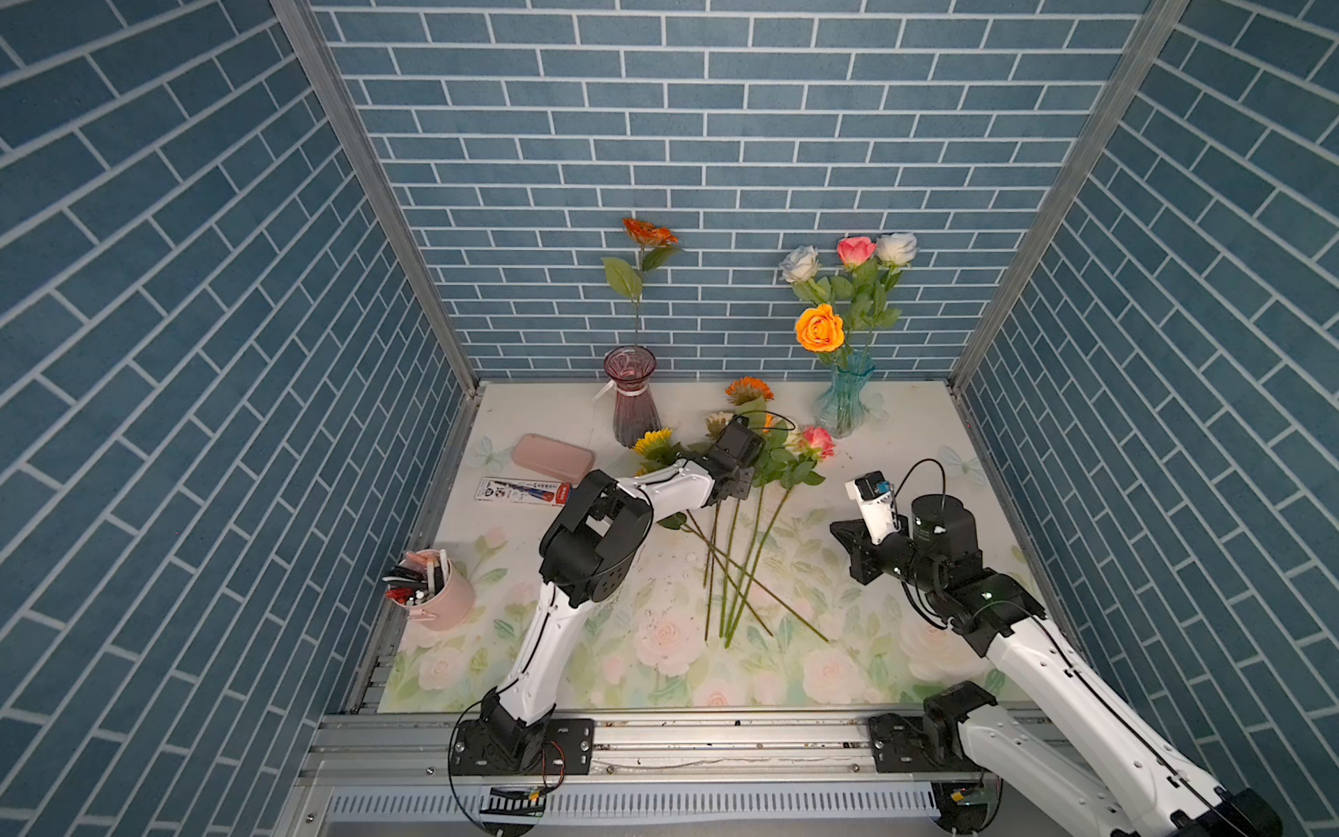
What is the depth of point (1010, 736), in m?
0.595
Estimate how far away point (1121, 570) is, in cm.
80.4
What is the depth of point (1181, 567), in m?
0.702
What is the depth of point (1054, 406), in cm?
95.3
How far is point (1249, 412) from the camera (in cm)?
61.8
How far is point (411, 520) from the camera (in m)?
1.038
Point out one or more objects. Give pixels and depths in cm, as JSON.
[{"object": "orange yellow rose", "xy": [818, 328], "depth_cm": 82.7}, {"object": "pink rose tall", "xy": [862, 292], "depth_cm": 97.0}, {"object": "aluminium base rail", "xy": [654, 776], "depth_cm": 73.3}, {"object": "blue glass vase", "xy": [841, 409], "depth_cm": 108.3}, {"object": "pink pen cup", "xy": [439, 592], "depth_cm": 78.9}, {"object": "pink rose small", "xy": [817, 443], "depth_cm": 106.6}]
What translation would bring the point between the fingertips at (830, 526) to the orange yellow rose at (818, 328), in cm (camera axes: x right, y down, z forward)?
-1.2, -31.3, 3.1
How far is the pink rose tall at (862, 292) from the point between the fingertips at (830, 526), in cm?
45.7
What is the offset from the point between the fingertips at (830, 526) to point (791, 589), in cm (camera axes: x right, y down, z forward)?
-3.8, 13.4, 11.9
